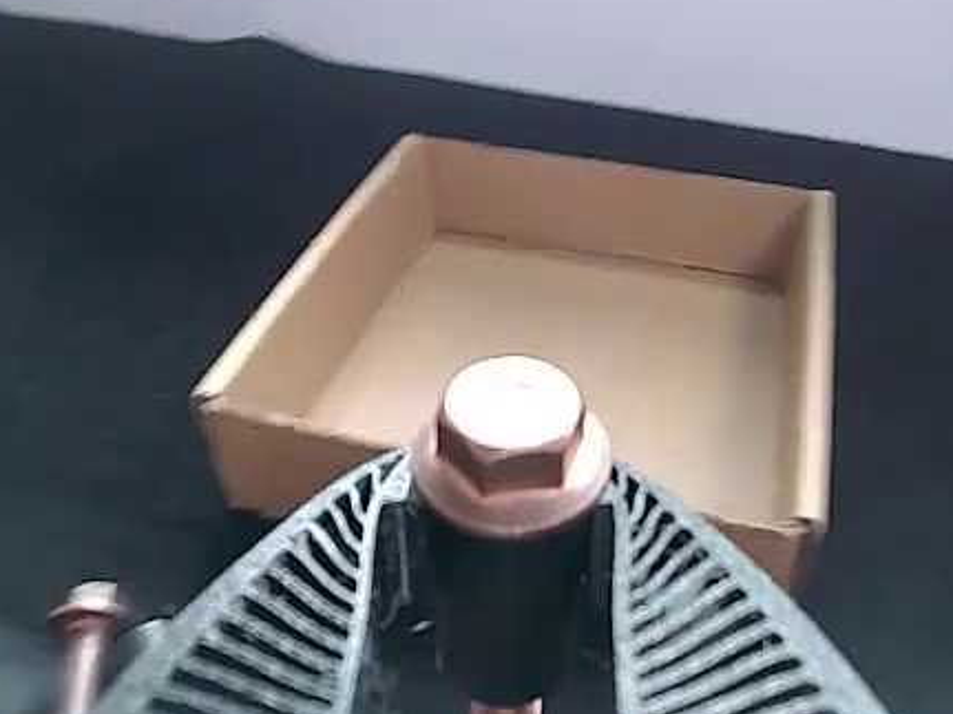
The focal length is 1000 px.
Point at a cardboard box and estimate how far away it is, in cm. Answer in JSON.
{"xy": [677, 288], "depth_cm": 36.7}
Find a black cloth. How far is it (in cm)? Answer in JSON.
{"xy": [91, 193], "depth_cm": 41.7}
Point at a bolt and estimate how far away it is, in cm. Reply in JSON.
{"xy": [87, 620], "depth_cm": 24.0}
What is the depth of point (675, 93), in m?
0.476
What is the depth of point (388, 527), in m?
0.114
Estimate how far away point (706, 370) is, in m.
0.333
